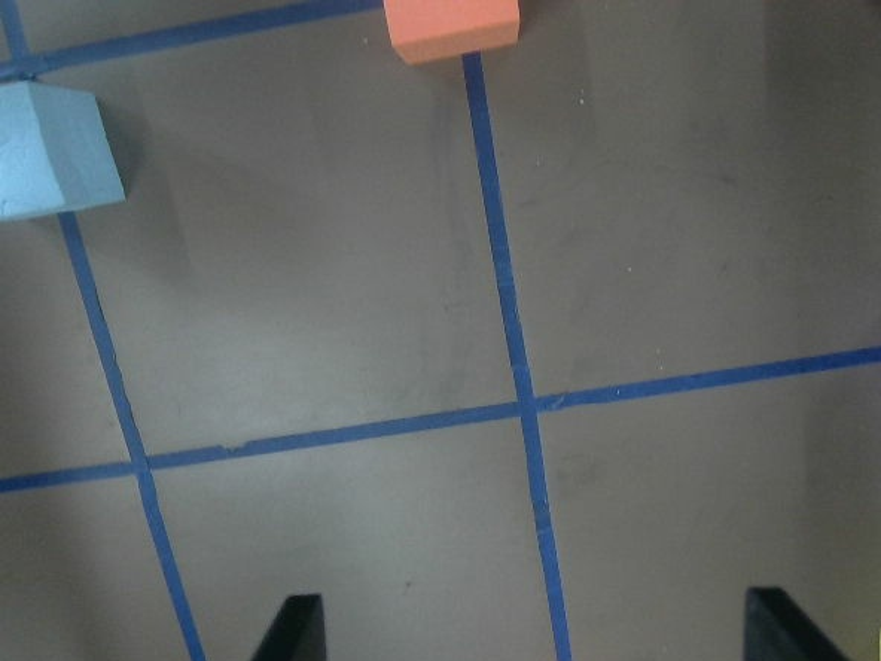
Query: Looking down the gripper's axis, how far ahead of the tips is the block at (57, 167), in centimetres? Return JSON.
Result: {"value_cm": 19.1}
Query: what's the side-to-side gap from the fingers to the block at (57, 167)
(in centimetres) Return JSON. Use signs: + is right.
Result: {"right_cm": -21.8}
